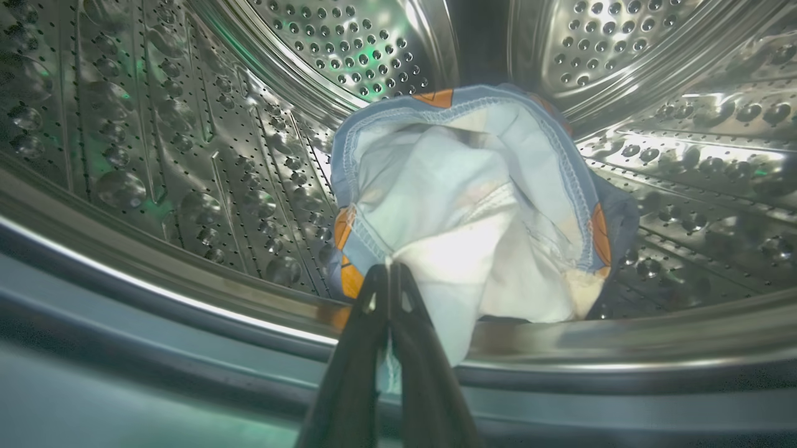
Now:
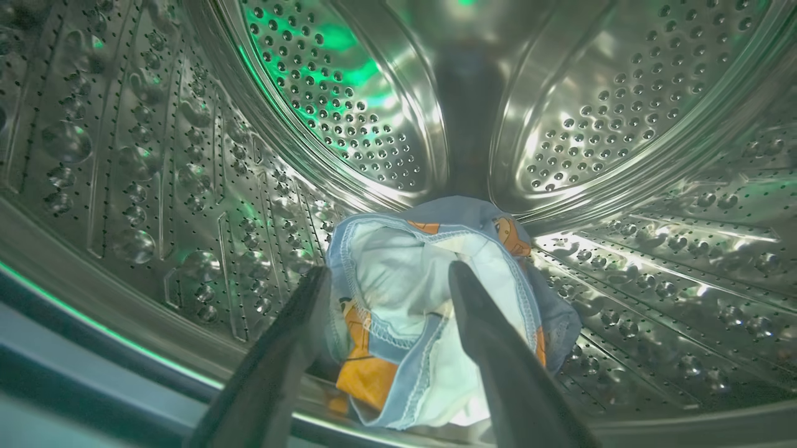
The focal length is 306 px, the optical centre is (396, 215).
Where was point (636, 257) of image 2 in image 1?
[696, 141]
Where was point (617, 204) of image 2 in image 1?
[669, 84]
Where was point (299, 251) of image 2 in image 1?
[305, 188]
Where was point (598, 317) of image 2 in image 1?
[653, 215]
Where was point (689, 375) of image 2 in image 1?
[777, 261]
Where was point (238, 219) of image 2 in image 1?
[233, 157]
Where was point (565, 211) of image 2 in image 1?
[604, 106]
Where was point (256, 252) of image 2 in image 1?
[260, 192]
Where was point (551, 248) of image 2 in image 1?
[590, 152]
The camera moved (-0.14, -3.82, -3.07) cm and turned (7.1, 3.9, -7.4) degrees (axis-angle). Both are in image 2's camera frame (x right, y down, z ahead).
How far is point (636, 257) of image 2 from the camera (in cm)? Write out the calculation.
Match in image 1: (696, 141)
Lens distortion: too large to triangulate
Depth by eye ≈ 27.0 cm
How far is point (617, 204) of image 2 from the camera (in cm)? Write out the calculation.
Match in image 1: (669, 84)
Lens distortion: too large to triangulate
Depth by eye ≈ 30.0 cm
